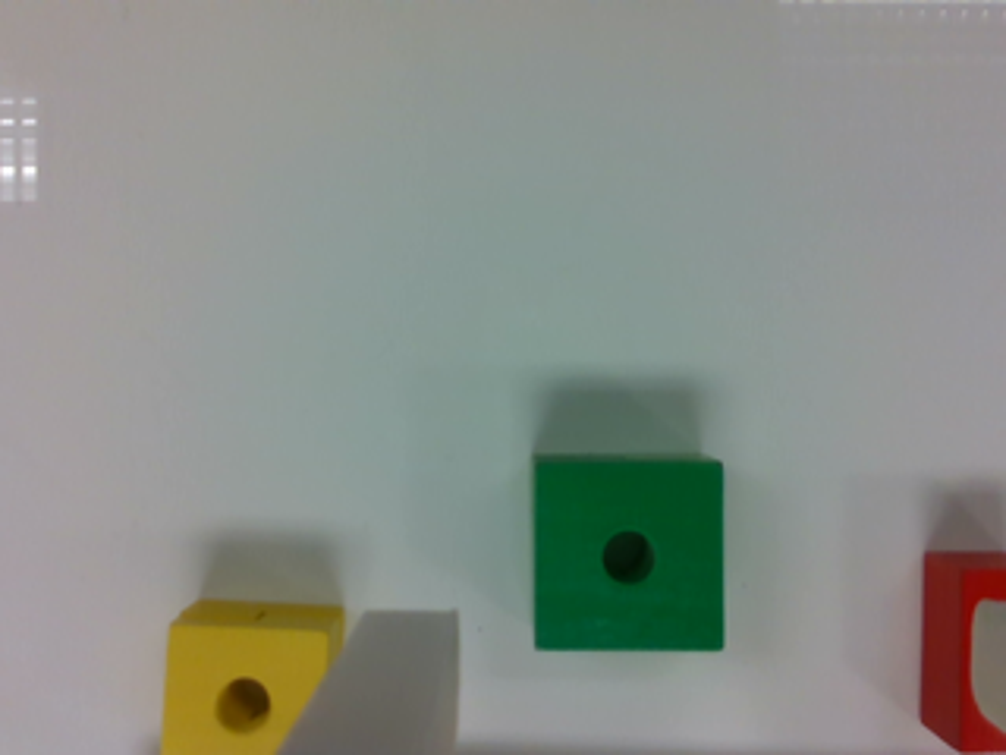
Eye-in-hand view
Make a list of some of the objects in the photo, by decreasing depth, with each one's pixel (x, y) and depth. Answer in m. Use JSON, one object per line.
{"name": "green cube block", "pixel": [627, 548], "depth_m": 0.327}
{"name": "red block", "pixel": [954, 583], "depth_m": 0.312}
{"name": "yellow cube block", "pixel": [240, 674], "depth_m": 0.302}

